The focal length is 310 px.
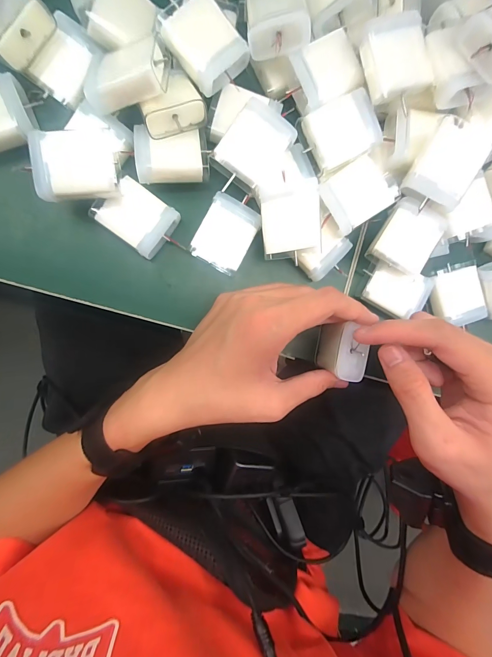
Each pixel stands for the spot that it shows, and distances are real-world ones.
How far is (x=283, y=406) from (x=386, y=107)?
233 millimetres

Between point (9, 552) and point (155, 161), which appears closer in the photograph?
point (155, 161)

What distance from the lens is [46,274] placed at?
0.782ft

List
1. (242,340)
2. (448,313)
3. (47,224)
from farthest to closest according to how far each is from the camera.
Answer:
(448,313), (47,224), (242,340)

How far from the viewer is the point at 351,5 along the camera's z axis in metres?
0.221

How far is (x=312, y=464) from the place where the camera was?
1.340ft

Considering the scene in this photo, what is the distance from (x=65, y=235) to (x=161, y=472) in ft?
0.824

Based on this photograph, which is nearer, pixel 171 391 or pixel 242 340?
pixel 242 340

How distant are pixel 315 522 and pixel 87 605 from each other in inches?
10.90

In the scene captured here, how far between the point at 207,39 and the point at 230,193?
0.314 feet

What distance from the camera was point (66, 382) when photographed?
0.368 metres

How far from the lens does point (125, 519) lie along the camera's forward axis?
307 mm

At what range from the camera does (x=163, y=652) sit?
19.8cm

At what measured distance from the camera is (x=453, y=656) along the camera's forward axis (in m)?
0.269

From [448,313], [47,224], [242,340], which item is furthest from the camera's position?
[448,313]

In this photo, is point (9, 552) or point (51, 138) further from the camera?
point (9, 552)

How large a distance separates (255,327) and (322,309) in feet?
0.140

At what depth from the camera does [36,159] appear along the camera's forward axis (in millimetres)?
197

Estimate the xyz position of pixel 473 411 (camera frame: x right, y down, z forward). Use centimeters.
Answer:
(13.3, 4.9, 18.3)

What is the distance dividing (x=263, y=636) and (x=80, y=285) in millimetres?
297

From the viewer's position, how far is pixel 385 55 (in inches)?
8.00

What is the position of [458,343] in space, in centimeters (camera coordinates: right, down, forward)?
(11.8, 0.8, 17.3)

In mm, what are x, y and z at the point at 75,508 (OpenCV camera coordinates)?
(-150, 158, 277)
